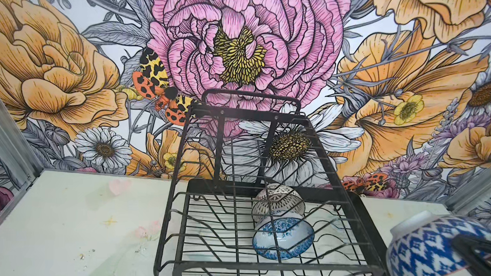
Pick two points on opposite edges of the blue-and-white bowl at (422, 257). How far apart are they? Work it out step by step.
True size ≈ 6.1 cm
Edges: (432, 213), (454, 271)
Size in pixels = √((454 − 432)² + (271 − 213)²) = 62 px
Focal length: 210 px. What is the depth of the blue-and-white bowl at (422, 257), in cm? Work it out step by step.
Depth = focal length × true size ÷ size in pixels = 210 × 6.1 ÷ 62 = 20.7 cm
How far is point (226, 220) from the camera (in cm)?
49.0
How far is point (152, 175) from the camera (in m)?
0.585
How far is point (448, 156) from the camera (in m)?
0.547
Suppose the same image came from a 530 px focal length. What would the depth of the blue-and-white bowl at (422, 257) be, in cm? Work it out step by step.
Depth = focal length × true size ÷ size in pixels = 530 × 6.1 ÷ 62 = 52.1 cm
